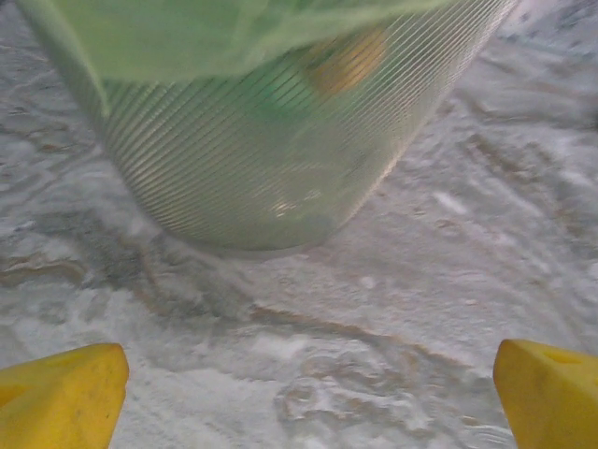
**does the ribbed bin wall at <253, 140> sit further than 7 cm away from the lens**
Yes

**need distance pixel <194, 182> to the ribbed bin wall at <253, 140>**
~5 cm

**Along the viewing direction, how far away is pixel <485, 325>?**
~28 cm

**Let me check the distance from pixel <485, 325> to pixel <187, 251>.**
~23 cm

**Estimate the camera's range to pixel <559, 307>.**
~30 cm

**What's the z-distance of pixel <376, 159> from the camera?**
~20 cm

